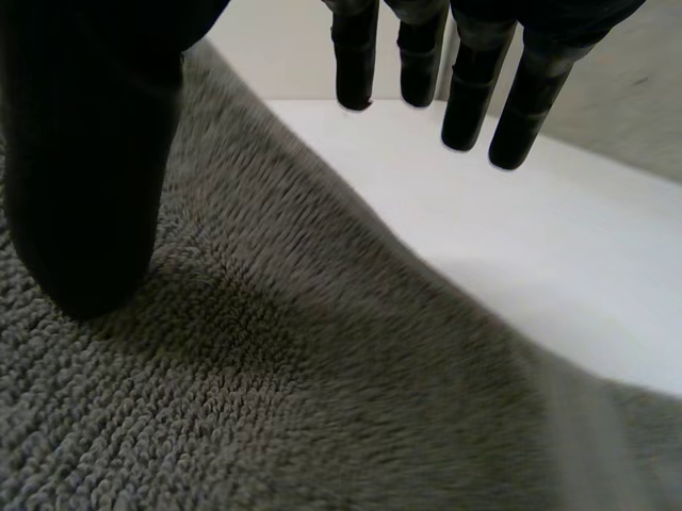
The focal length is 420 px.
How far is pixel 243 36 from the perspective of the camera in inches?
24.73

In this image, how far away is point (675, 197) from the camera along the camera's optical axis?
0.47m

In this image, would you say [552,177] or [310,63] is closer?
[552,177]

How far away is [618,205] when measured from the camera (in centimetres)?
43.4

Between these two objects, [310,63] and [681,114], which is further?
[310,63]

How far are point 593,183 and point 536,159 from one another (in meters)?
0.09

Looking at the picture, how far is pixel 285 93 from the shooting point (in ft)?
2.27

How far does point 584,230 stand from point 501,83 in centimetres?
41.9

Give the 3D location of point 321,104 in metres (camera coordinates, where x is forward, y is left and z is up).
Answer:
(0.700, 0.027, 0.246)

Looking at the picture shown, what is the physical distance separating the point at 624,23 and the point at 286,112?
47.0 cm

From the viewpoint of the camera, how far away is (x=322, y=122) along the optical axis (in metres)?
0.63

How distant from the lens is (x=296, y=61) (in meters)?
0.68

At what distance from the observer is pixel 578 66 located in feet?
1.94

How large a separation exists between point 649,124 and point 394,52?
412mm

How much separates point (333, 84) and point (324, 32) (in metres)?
0.08

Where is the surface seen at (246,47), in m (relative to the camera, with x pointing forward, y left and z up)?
(0.638, 0.138, 0.313)

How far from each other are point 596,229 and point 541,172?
13.9 centimetres

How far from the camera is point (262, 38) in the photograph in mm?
639

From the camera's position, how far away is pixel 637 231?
0.39 m

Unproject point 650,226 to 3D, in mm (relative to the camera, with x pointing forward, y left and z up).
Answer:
(401, -302, 25)
